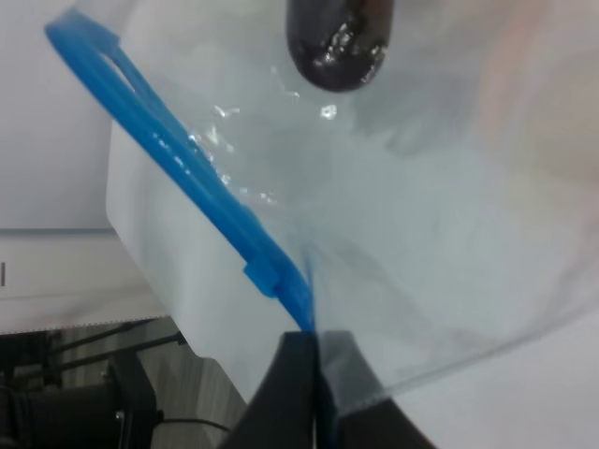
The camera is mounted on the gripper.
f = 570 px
<question>Not the pixel distance, the real one: how far is the spot at (385, 383) from the spot at (179, 389), in inches?</question>
<answer>About 90.4 in apart.</answer>
<question>Estimate the extra distance from the camera to the spot at (90, 136) compared with the spot at (325, 357). [inches]</question>
<answer>About 29.2 in.</answer>
<question>Check which of the spot at (195, 411) and the spot at (385, 383) is farther from the camera.</question>
<answer>Probably the spot at (195, 411).</answer>
<question>The spot at (473, 404) — depth, in inches?</question>
<answer>The depth is 11.0 in.</answer>
<question>I'm trying to figure out how much farther back the spot at (179, 389) is than the spot at (3, 224). Any idea, in inches?</question>
<answer>Roughly 60.7 in farther from the camera.</answer>
